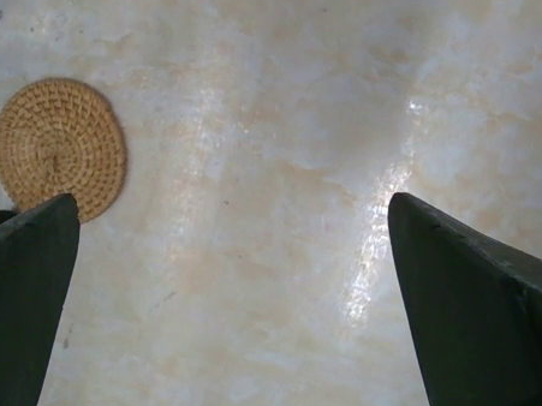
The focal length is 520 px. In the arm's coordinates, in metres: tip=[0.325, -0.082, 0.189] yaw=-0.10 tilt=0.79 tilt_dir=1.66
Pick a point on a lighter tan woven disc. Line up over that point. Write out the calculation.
Lighter tan woven disc: pixel (60, 145)
Going straight down, the gripper lands at: (291, 141)
Error right in the image ~ -0.153 m
Error up in the image ~ -0.006 m
Image right, in the arm's axes = (cos(yaw), sin(yaw)) = (cos(-0.10), sin(-0.10)) = (0.995, -0.100)
Image up, in the arm's axes = (-sin(yaw), cos(yaw)) = (0.100, 0.995)
Move = error right * image right + error up * image up = -0.153 * (0.995, -0.100) + (-0.006) * (0.100, 0.995) = (-0.153, 0.009) m
Target = tip + move = (0.325, -0.082) + (-0.153, 0.009) = (0.172, -0.073) m
Length of the move = sqrt((-0.153)**2 + 0.009**2) = 0.153 m
Already lined up (within 0.02 m)? 0.153 >= 0.02, so no
